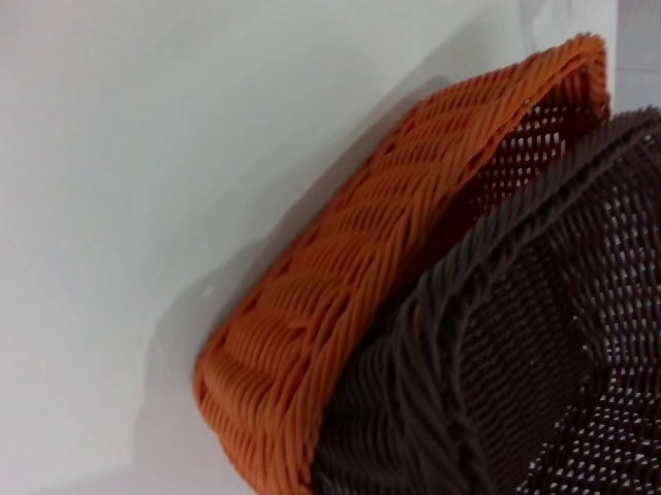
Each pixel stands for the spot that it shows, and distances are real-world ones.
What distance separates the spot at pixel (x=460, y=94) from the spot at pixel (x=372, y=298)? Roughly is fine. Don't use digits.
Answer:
thirteen centimetres
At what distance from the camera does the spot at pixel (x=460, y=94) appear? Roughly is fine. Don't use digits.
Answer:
thirty centimetres
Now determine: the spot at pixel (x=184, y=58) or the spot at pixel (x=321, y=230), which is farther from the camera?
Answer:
the spot at pixel (x=321, y=230)
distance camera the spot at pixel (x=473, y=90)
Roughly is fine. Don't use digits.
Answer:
twenty-nine centimetres
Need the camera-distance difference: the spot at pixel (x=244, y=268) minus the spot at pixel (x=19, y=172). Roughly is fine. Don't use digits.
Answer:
eight centimetres
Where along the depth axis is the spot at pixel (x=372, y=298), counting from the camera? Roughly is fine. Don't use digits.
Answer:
twenty-two centimetres
